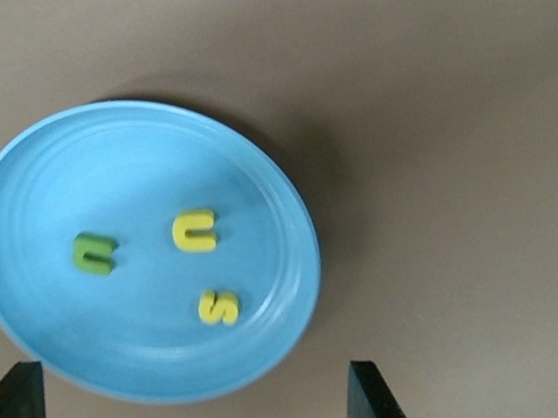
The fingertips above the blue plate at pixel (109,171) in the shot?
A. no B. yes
A. no
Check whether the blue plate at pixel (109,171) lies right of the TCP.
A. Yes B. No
B. No
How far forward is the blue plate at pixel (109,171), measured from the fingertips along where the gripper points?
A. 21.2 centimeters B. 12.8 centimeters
B. 12.8 centimeters
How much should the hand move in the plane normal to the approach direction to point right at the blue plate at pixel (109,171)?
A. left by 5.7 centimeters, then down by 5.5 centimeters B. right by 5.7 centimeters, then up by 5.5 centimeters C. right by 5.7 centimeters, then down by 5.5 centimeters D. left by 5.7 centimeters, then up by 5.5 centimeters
D. left by 5.7 centimeters, then up by 5.5 centimeters
